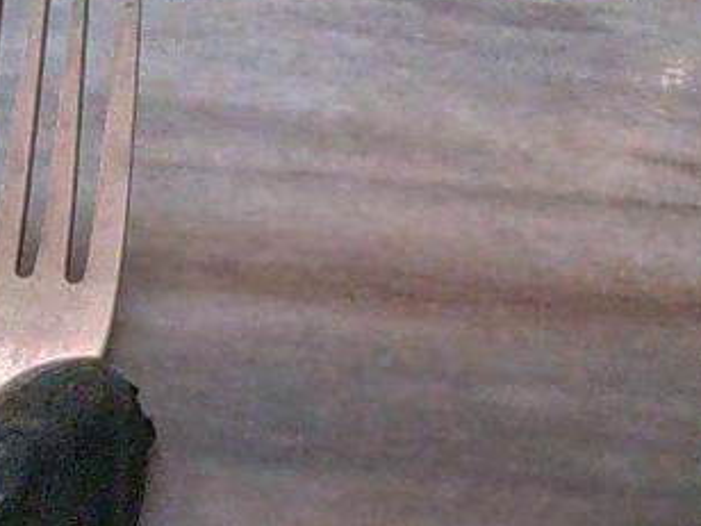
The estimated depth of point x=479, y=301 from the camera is 12.1 centimetres.
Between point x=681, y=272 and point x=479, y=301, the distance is 3.0 centimetres.
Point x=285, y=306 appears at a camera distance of 11.7 centimetres.
